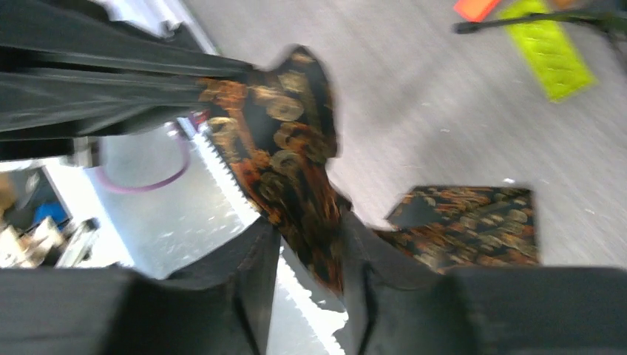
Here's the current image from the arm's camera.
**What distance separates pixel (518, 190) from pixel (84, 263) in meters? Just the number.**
0.921

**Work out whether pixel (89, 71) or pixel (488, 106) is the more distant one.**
pixel (488, 106)

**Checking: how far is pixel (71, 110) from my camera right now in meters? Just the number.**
0.105

